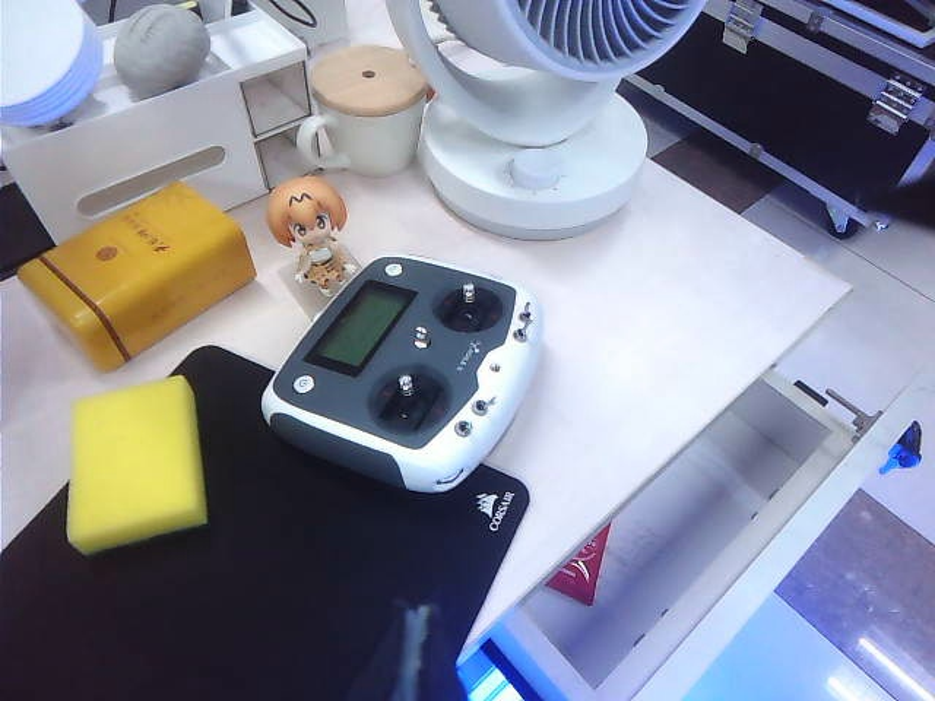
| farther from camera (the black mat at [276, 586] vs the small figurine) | the small figurine |
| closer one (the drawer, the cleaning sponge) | the cleaning sponge |
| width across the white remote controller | 0.157 m |
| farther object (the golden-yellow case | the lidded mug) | the lidded mug |
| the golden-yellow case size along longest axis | 0.135 m |
